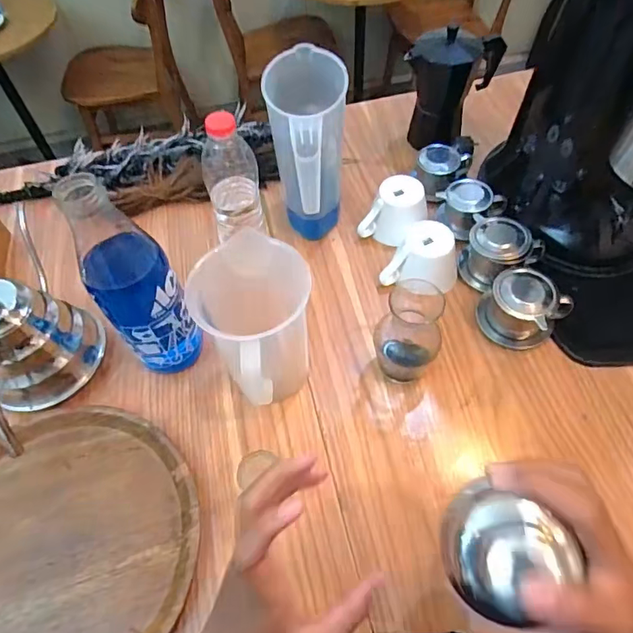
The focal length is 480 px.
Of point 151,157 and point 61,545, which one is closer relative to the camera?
point 61,545

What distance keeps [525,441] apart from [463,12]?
7.760 ft

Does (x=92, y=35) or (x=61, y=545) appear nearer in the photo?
(x=61, y=545)

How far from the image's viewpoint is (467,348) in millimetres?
595

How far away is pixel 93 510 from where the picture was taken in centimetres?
50.4

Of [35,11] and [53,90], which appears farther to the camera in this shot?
[53,90]

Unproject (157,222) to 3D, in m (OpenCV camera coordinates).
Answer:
(-0.244, -0.144, 0.731)

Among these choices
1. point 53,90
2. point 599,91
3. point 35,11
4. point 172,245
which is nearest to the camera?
point 599,91

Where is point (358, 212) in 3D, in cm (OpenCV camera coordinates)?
(6.4, -15.8, 72.7)

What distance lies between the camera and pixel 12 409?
564 millimetres

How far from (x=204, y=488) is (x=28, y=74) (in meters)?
1.95

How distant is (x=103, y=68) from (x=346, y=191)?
1.56m

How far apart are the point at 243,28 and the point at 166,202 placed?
1.66m

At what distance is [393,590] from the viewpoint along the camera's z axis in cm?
45.4

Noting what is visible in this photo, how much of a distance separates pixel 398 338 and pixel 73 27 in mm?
1948

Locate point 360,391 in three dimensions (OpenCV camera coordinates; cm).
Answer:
(5.2, 8.9, 56.5)

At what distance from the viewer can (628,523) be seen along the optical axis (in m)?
0.48

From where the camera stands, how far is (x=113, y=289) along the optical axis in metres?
0.46

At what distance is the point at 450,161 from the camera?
71.7 cm

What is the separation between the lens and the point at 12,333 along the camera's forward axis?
1.669ft

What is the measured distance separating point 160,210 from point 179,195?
0.123ft

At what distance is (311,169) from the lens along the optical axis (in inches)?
20.92

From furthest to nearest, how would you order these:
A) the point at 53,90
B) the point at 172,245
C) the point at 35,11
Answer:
1. the point at 53,90
2. the point at 35,11
3. the point at 172,245
